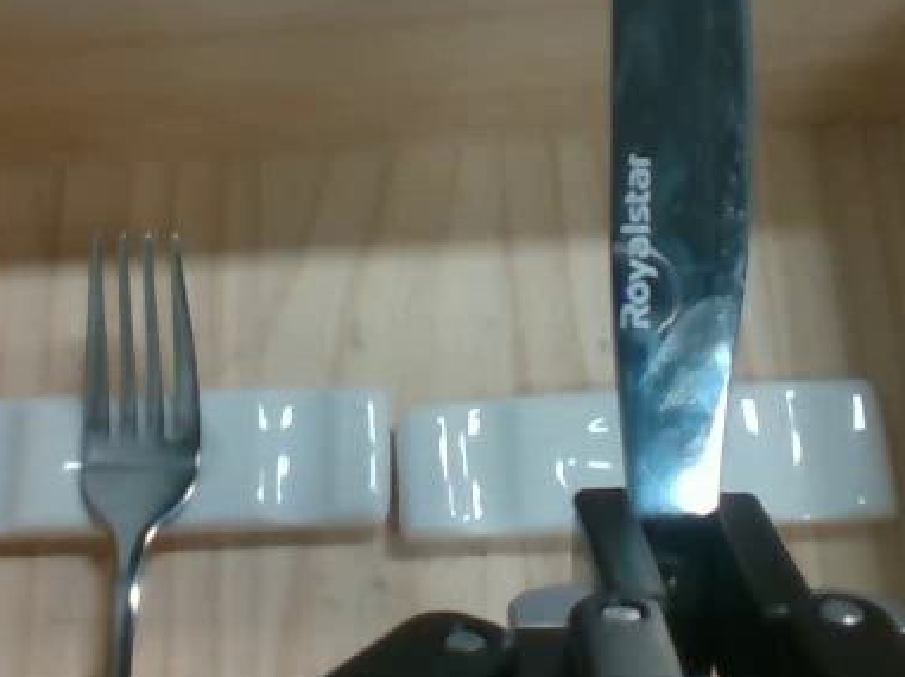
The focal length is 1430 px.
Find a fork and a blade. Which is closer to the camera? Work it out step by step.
Fork: at (138, 457), depth: about 34.1 cm
Blade: at (671, 169), depth: about 17.5 cm
Depths: 17.5 < 34.1
Answer: blade
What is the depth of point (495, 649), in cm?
13.3
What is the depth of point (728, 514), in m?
0.17
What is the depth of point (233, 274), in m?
0.37
